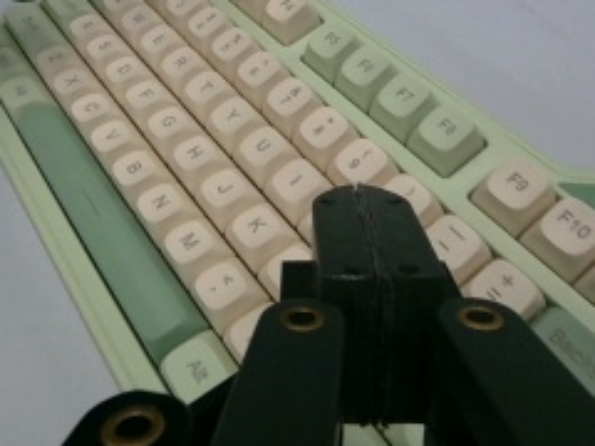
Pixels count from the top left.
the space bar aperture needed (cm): 1.6
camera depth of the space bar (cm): 15.3
